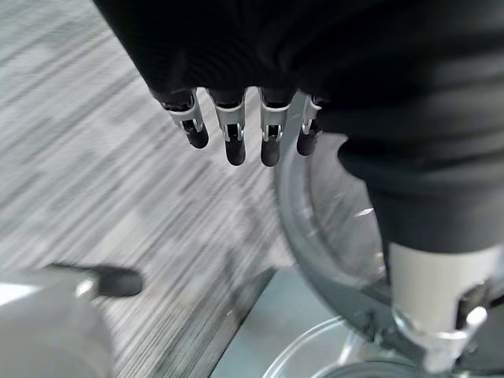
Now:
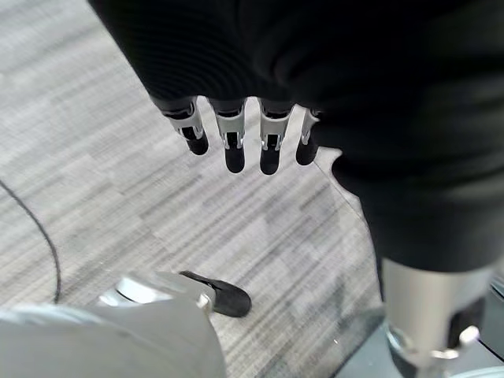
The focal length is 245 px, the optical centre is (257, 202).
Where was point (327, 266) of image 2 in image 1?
[216, 245]
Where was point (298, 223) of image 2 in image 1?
[179, 208]
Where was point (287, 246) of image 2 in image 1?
[170, 236]
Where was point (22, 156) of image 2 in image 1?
out of view
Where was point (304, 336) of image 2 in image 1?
[197, 317]
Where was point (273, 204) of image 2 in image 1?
[147, 192]
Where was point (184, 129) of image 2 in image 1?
on the gripper
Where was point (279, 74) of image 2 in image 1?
on the gripper
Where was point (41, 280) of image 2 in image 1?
out of view
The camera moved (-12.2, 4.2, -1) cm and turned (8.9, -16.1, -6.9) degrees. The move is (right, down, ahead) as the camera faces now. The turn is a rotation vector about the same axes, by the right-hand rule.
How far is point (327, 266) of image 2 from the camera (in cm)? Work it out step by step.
In image 1: (216, 245)
Lens distortion: small
Corrected for the turn = (216, 245) rotated by (-8.9, 16.1, 6.9) degrees = (278, 284)
Disparity in x = 278 - 327 = -49 px
Pixels from centre = 278 - 257 = 21 px
Depth = (focal length * move right - pixels from centre * move ahead) / disparity = (245 * (-12.2) - 21 * (-1)) / (-49) = (-2989 - (-21)) / (-49) = -2968 / (-49) = 60.6 cm
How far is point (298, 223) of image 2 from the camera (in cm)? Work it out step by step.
In image 1: (179, 208)
Lens distortion: small
Corrected for the turn = (179, 208) rotated by (-8.9, 16.1, 6.9) degrees = (247, 240)
Disparity in x = 247 - 298 = -51 px
Pixels from centre = 247 - 257 = -10 px
Depth = (focal length * move right - pixels from centre * move ahead) / disparity = (245 * (-12.2) - (-10) * (-1)) / (-51) = (-2989 - 10) / (-51) = -2999 / (-51) = 58.8 cm
